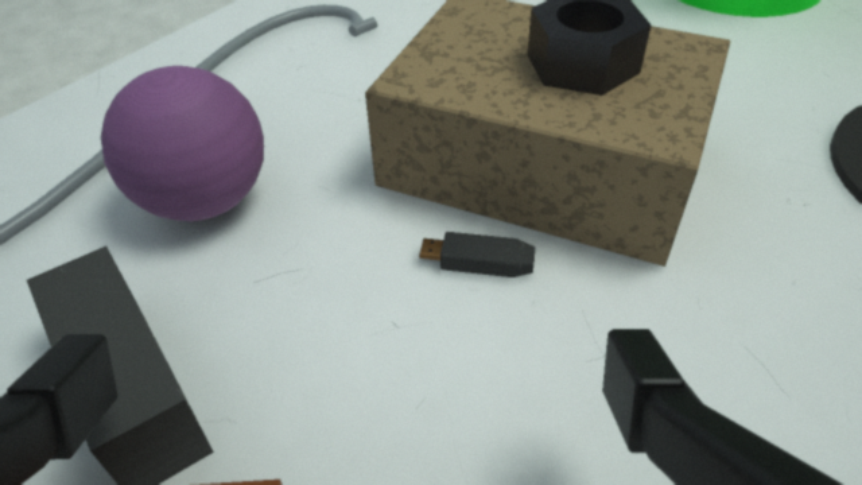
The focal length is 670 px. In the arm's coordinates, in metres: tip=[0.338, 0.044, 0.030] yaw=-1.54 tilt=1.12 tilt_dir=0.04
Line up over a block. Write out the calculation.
Block: pixel (147, 388)
Spot straight below the gripper: (375, 456)
Error right in the image ≈ -0.051 m
Error up in the image ≈ 0.005 m
Image right, in the arm's axes = (cos(yaw), sin(yaw)) = (cos(-1.54), sin(-1.54)) = (0.031, -1.000)
Image up, in the arm's axes = (-sin(yaw), cos(yaw)) = (1.000, 0.031)
Move = error right × image right + error up × image up = -0.051 × (0.031, -1.000) + 0.005 × (1.000, 0.031) = (0.003, 0.051) m
Goal = tip + move = (0.338, 0.044) + (0.003, 0.051) = (0.341, 0.095) m
Length of the move = √(0.003² + 0.051²) = 0.051 m
Lined up already (within 0.02 m)? 0.051 ≥ 0.02, so no
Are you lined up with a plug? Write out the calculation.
Plug: pixel (480, 253)
Spot straight below the gripper: (375, 456)
Error right in the image ≈ 0.030 m
Error up in the image ≈ 0.062 m
Image right, in the arm's axes = (cos(yaw), sin(yaw)) = (cos(-1.54), sin(-1.54)) = (0.031, -1.000)
Image up, in the arm's axes = (-sin(yaw), cos(yaw)) = (1.000, 0.031)
Move = error right × image right + error up × image up = 0.030 × (0.031, -1.000) + 0.062 × (1.000, 0.031) = (0.063, -0.028) m
Goal = tip + move = (0.338, 0.044) + (0.063, -0.028) = (0.401, 0.016) m
Length of the move = √(0.063² + (-0.028)²) = 0.069 m
Lined up (within 0.02 m)? 0.069 ≥ 0.02, so no
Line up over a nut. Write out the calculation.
Nut: pixel (587, 51)
Spot straight below the gripper: (375, 456)
Error right in the image ≈ 0.062 m
Error up in the image ≈ 0.098 m
Image right, in the arm's axes = (cos(yaw), sin(yaw)) = (cos(-1.54), sin(-1.54)) = (0.031, -1.000)
Image up, in the arm's axes = (-sin(yaw), cos(yaw)) = (1.000, 0.031)
Move = error right × image right + error up × image up = 0.062 × (0.031, -1.000) + 0.098 × (1.000, 0.031) = (0.100, -0.059) m
Goal = tip + move = (0.338, 0.044) + (0.100, -0.059) = (0.438, -0.015) m
Length of the move = √(0.100² + (-0.059)²) = 0.116 m
Lined up already (within 0.02 m)? 0.116 ≥ 0.02, so no
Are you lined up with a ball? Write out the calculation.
Ball: pixel (182, 143)
Spot straight below the gripper: (375, 456)
Error right in the image ≈ -0.058 m
Error up in the image ≈ 0.079 m
Image right, in the arm's axes = (cos(yaw), sin(yaw)) = (cos(-1.54), sin(-1.54)) = (0.031, -1.000)
Image up, in the arm's axes = (-sin(yaw), cos(yaw)) = (1.000, 0.031)
Move = error right × image right + error up × image up = -0.058 × (0.031, -1.000) + 0.079 × (1.000, 0.031) = (0.077, 0.060) m
Goal = tip + move = (0.338, 0.044) + (0.077, 0.060) = (0.415, 0.104) m
Length of the move = √(0.077² + 0.060²) = 0.098 m
Lined up (within 0.02 m)? 0.098 ≥ 0.02, so no
